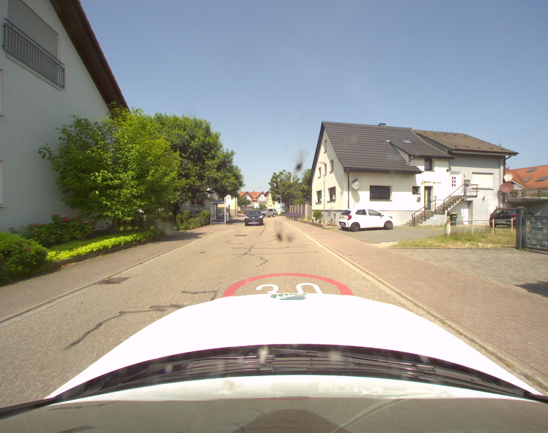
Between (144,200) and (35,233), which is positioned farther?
(144,200)

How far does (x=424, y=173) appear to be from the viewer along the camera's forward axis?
17439mm

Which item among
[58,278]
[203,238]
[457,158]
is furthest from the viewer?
[457,158]

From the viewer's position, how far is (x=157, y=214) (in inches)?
453

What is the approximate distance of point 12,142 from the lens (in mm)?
7410

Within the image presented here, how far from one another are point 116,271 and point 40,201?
211 inches

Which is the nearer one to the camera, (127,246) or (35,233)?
(35,233)

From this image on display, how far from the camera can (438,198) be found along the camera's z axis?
17631mm

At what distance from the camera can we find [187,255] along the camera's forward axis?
782 centimetres

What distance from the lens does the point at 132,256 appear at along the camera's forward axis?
7695 millimetres

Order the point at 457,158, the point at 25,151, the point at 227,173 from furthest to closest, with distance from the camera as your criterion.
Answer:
the point at 227,173, the point at 457,158, the point at 25,151

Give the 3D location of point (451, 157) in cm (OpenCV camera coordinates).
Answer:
(1476, -483, 1735)

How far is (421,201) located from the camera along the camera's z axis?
17.5 m

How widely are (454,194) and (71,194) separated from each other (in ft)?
83.0

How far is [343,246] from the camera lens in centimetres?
878

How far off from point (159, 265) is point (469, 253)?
9.80 meters

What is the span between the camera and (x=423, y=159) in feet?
57.0

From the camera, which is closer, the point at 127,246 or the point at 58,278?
the point at 58,278

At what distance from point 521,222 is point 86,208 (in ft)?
54.4

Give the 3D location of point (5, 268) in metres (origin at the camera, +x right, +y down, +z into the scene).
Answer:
(-5.48, 1.05, 4.87)

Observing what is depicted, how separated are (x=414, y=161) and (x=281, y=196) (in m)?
36.2

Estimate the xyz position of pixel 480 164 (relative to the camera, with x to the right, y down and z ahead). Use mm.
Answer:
(18029, -4465, 18144)

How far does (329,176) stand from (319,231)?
24.5 ft
